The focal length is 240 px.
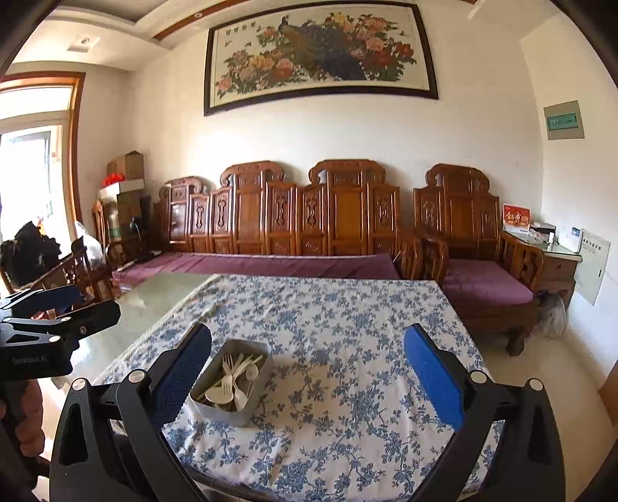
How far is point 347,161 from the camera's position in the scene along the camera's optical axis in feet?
4.882

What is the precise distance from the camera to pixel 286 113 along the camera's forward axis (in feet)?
4.881

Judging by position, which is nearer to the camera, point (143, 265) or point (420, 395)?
point (420, 395)

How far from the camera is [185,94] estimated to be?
5.039 ft

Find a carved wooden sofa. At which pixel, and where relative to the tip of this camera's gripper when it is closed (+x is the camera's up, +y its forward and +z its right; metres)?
[332, 216], offset (0.330, 1.442, 0.167)

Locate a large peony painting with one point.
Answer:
[321, 50]

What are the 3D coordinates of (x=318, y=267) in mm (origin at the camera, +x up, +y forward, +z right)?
(-39, 1392, 61)

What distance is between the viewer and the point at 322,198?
1.574m

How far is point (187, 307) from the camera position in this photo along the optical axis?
782 mm

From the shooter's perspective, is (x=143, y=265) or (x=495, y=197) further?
(x=143, y=265)

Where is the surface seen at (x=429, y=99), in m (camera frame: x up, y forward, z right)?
(1.145, 1.231, 0.865)

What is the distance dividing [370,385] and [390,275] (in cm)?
85.4

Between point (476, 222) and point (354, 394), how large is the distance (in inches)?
59.79

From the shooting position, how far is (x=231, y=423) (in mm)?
352

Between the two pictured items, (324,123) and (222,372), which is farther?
(324,123)

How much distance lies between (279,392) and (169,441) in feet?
0.856

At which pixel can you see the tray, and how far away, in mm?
[220,411], 342 mm

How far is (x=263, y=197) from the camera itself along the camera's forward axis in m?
1.654

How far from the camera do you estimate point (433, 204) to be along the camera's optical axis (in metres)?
1.418

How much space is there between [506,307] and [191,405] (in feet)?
4.373
